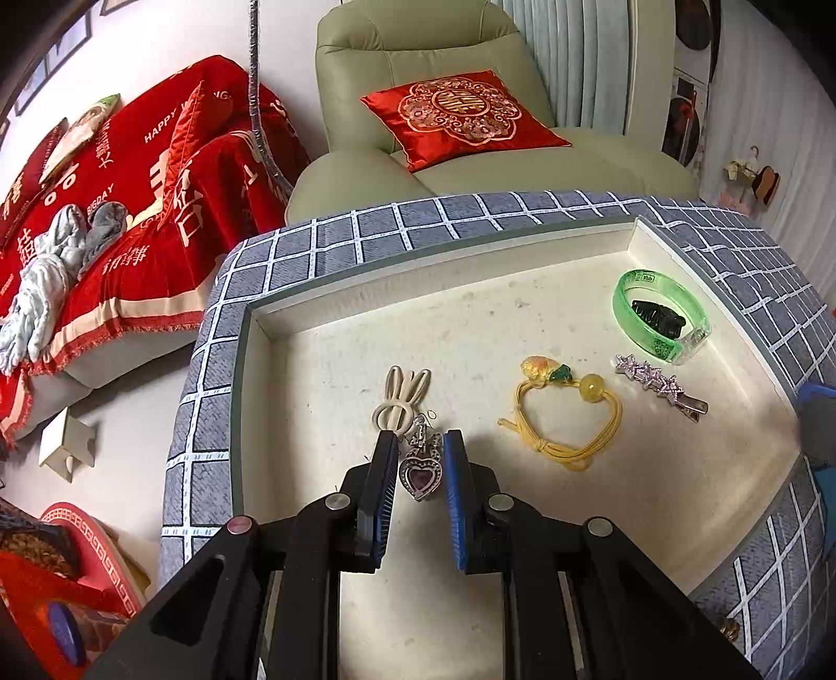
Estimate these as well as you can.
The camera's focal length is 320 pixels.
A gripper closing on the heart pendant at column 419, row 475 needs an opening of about 1.8 centimeters.
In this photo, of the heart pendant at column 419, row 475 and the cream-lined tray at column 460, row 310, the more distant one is the cream-lined tray.
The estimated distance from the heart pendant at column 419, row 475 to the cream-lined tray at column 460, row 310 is 10.2 centimeters.
